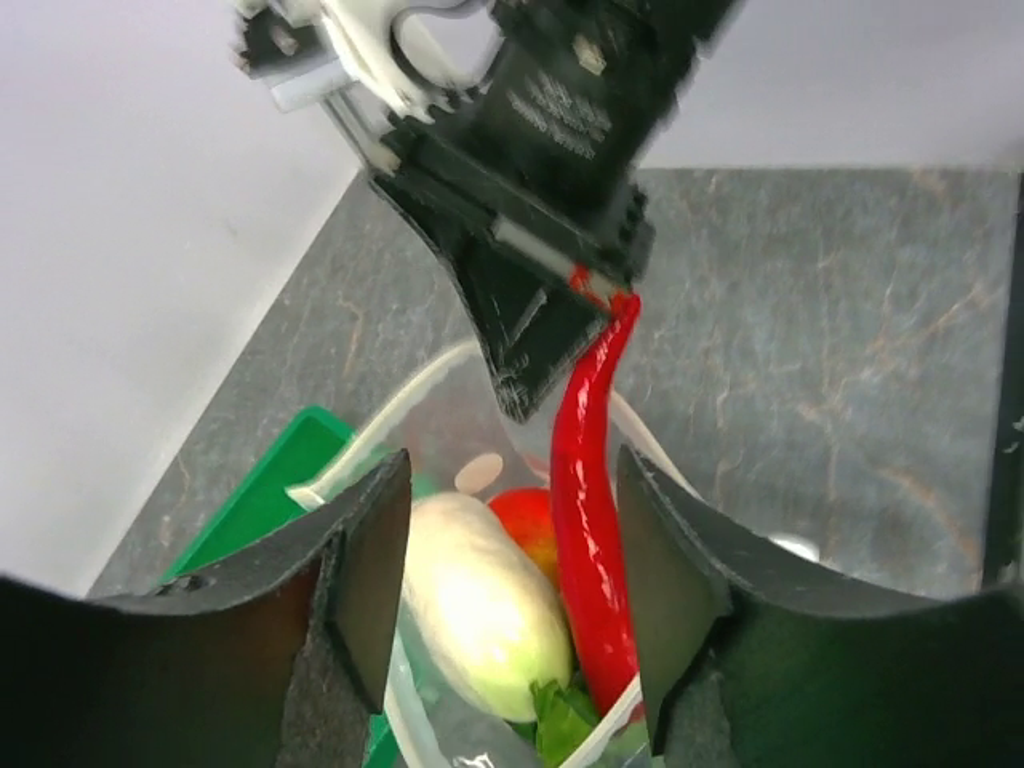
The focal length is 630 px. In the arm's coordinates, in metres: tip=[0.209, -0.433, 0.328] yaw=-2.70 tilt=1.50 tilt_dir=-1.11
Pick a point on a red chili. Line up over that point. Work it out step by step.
Red chili: at (589, 480)
Where the gripper would land: (614, 588)
Offset right in the image ≈ -0.004 m
Offset up in the image ≈ 0.037 m
Image right, in the arm's axes = (cos(yaw), sin(yaw)) = (cos(-2.70), sin(-2.70)) = (-0.904, -0.427)
Image up, in the arm's axes = (-sin(yaw), cos(yaw)) = (0.427, -0.904)
Move = offset right × image right + offset up × image up = -0.004 × (-0.904, -0.427) + 0.037 × (0.427, -0.904) = (0.019, -0.032) m
Target = tip + move = (0.209, -0.433) + (0.019, -0.032) = (0.228, -0.465) m
Distance to move = √(0.019² + (-0.032)²) = 0.037 m
Lined up already (within 0.02 m)? 0.037 ≥ 0.02, so no
